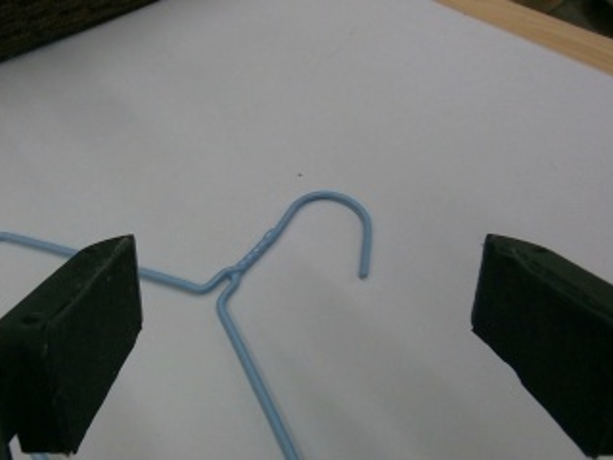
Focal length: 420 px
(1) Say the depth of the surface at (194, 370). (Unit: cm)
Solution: 18.4 cm.
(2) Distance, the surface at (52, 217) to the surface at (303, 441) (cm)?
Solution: 18.5 cm.
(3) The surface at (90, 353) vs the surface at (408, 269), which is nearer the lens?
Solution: The surface at (90, 353).
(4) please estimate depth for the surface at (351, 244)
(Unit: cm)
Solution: 22.9 cm.
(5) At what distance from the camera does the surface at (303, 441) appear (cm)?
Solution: 17.0 cm.
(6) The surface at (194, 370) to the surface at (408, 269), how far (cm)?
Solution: 11.8 cm.
